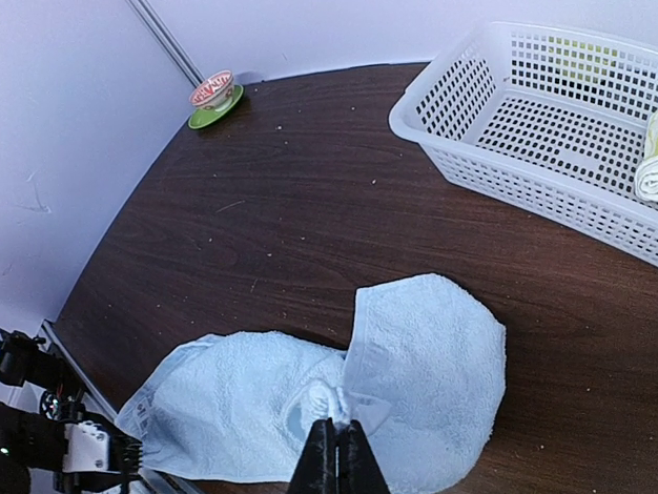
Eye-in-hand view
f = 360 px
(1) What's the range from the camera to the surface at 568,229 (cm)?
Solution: 30.2 cm.
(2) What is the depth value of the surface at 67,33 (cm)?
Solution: 54.8 cm.
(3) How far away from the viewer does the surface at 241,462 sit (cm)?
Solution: 30.0 cm.
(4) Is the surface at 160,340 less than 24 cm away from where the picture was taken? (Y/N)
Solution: N.
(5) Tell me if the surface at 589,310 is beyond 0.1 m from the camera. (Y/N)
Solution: Y.
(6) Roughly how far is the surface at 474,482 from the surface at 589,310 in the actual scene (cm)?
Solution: 17.7 cm.
